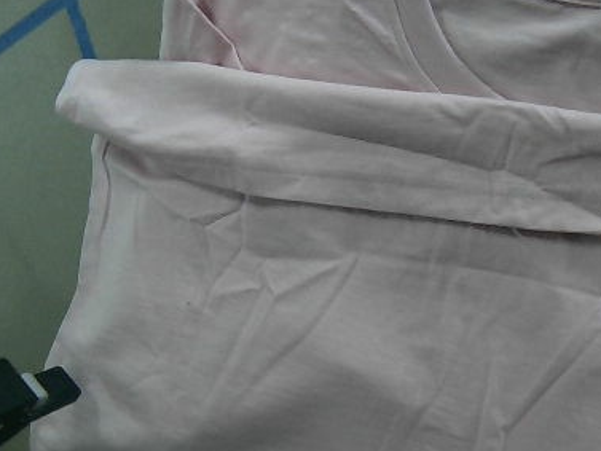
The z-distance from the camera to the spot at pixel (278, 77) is 36.9 centimeters.
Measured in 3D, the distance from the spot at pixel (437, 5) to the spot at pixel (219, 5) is 11.9 centimeters.
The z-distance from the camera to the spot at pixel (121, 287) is 42.8 centimeters.
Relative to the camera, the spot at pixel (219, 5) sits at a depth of 38.6 centimeters.
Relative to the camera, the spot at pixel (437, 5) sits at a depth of 32.8 centimeters.
